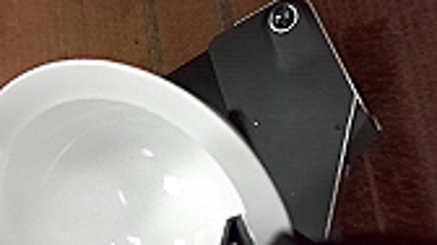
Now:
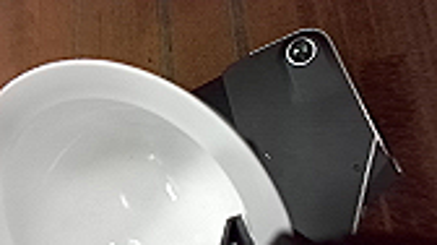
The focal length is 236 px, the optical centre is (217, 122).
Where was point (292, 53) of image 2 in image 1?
[274, 20]
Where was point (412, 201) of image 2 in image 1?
[394, 161]
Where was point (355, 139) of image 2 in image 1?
[335, 100]
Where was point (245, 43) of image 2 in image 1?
[231, 17]
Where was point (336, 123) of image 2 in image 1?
[318, 86]
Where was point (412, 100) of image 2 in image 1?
[394, 64]
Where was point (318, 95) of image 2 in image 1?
[301, 60]
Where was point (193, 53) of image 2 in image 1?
[180, 31]
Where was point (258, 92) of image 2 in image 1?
[244, 62]
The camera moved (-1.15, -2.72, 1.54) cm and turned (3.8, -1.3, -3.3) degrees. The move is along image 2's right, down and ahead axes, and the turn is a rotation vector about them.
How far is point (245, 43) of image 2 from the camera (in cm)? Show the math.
In image 1: (231, 17)
Lens distortion: small
Without the rotation = (231, 17) rotated by (-3.8, 1.3, 3.3) degrees = (241, 36)
Disparity in y = 36 − 43 = -7 px, too small to triangulate
Estimated depth ≈ 81.7 cm
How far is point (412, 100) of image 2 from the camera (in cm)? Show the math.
In image 1: (394, 64)
Lens distortion: small
Without the rotation = (394, 64) rotated by (-3.8, 1.3, 3.3) degrees = (403, 90)
Disparity in y = 90 − 100 = -10 px
Pixels from centre = 90 − 122 = -32 px
Depth = (focal length × move down − pixels from centre × move ahead) / disparity = (236 × (-2.72) − (-32) × 1.54) / (-10) = (-641.92 − (-49.28)) / (-10) = -592.64 / (-10) = 59.3 cm
